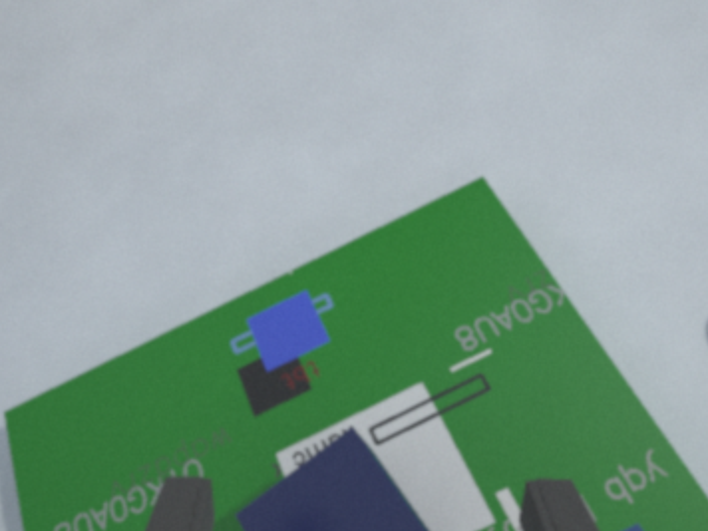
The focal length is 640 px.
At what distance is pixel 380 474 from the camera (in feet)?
0.611

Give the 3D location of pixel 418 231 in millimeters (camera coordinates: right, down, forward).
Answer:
(26, -14, 265)

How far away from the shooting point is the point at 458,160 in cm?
30.0

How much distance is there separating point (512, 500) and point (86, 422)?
16.4 cm

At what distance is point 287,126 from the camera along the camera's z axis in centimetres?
32.5

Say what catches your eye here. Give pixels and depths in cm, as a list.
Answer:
- box [426, 392]: 23.7 cm

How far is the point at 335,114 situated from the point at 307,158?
0.028 meters

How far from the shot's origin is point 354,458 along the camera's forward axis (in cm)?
18.9

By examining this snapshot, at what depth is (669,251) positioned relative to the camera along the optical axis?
0.266 m

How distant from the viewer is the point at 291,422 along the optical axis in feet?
0.789

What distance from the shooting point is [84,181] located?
1.093ft

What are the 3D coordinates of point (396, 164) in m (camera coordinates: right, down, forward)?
(0.020, -0.048, 0.305)

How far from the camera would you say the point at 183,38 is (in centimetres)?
36.5
